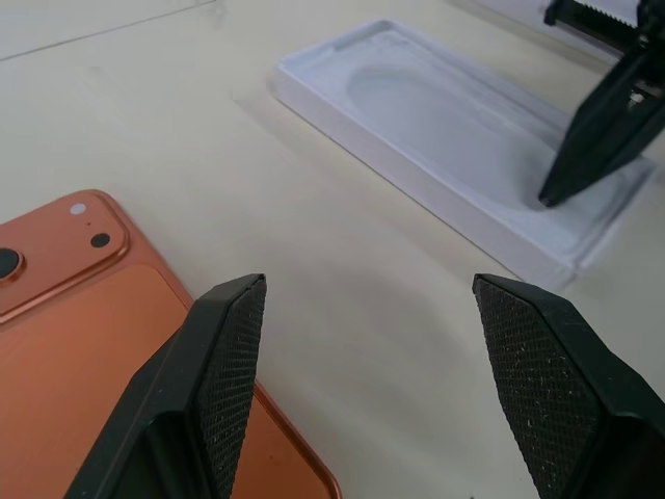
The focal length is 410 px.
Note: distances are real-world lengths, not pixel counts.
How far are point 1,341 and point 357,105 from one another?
0.663 feet

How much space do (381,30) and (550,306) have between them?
0.272 metres

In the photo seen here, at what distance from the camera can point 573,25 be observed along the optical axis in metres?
0.229

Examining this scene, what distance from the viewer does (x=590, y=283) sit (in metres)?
0.183

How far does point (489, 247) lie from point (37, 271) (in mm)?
185

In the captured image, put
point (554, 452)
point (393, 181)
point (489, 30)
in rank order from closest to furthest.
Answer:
point (554, 452) < point (393, 181) < point (489, 30)

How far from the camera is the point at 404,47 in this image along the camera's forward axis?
0.937 ft

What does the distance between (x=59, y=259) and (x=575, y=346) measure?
16.7 cm

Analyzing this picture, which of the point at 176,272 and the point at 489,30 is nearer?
the point at 176,272

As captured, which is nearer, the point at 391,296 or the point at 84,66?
the point at 391,296

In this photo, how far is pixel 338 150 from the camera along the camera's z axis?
0.221 meters

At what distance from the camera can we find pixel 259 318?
0.333ft

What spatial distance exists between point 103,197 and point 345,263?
10.8 cm

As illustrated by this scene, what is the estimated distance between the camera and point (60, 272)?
150mm

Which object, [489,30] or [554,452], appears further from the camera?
[489,30]

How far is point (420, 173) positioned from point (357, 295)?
0.237 feet

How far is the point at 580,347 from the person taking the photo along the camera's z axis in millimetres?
66

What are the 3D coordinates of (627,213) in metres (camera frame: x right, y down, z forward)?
(0.143, -0.018, 0.197)

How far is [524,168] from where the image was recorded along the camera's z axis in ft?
0.722

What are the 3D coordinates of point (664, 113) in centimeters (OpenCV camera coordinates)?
(13.8, -5.7, 16.8)

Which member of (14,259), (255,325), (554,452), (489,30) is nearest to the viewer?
(554,452)

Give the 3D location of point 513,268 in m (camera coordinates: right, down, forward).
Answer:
(0.081, 0.008, 0.183)

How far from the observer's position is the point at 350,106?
23.8 centimetres
